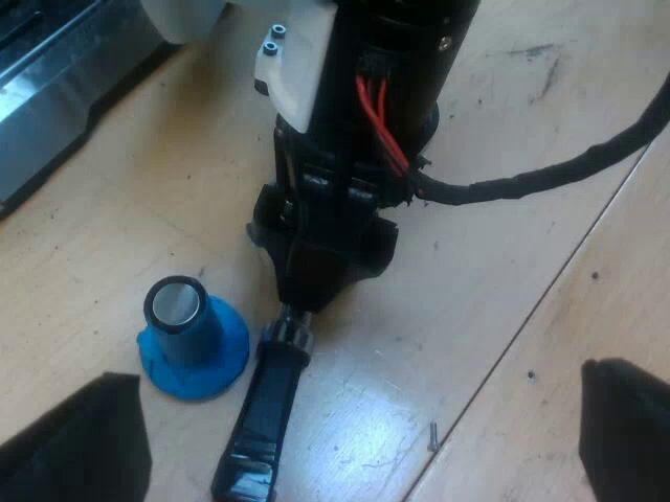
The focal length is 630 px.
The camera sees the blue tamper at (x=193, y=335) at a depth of 0.254 m.
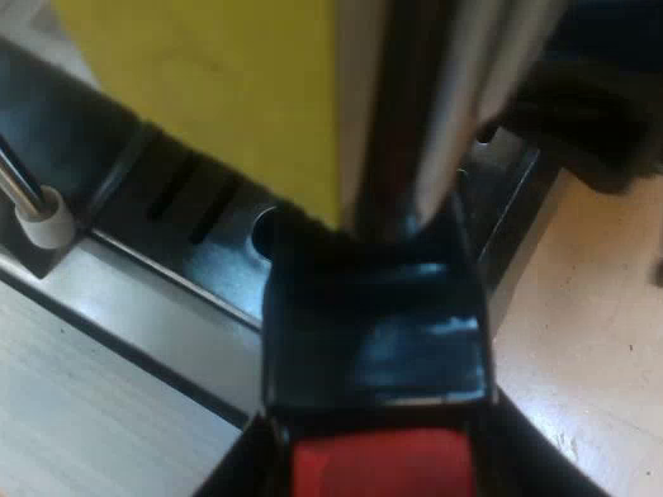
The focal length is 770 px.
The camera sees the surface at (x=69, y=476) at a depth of 0.226 m.
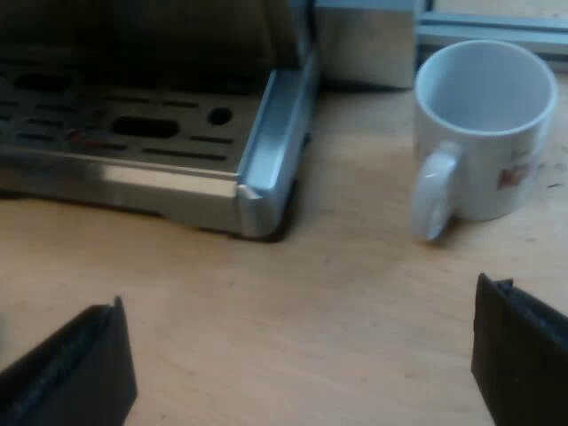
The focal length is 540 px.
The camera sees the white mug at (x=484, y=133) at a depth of 0.303 m.
